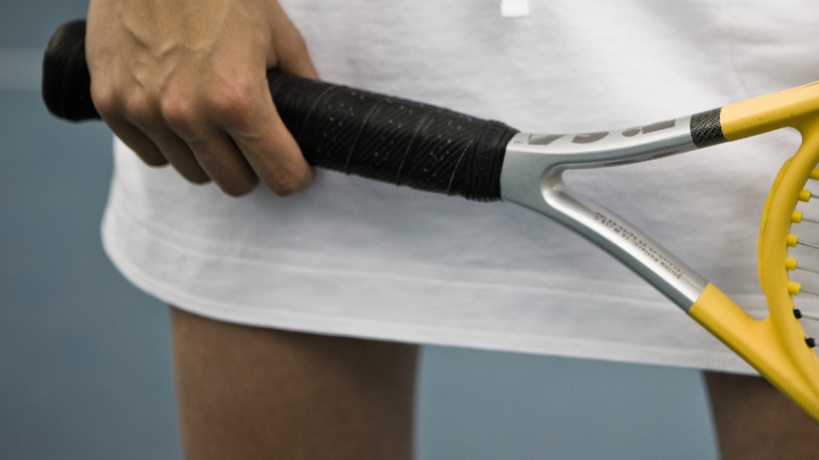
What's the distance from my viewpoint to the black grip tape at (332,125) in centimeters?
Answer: 51.7
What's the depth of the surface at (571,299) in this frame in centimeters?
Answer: 53.8
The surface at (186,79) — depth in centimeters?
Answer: 47.9
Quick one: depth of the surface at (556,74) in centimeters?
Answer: 51.8
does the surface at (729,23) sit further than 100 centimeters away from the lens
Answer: nope
